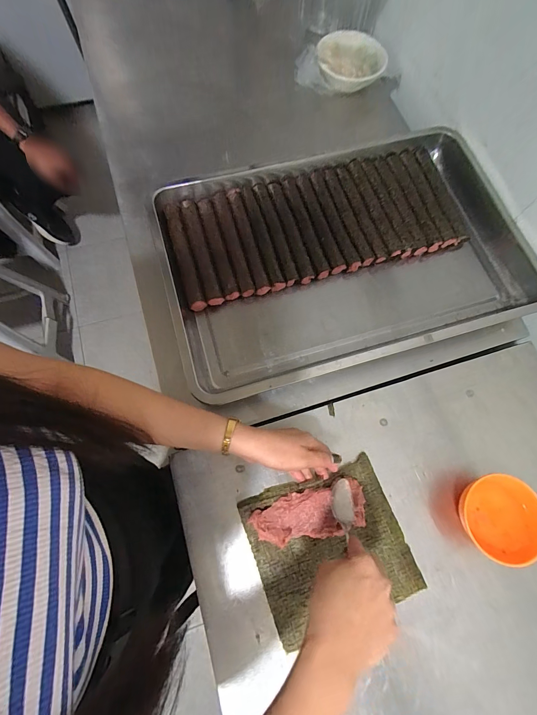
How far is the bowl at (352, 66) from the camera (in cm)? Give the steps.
Endpoints: (317, 61), (388, 61)
Physical size ≈ 14.1 cm
Apparent size = 388 − 317 = 71 px
Focal length ≈ 310 px
Depth = focal length × physical size ÷ apparent size = 310 × 14.1 ÷ 71 = 61.6 cm
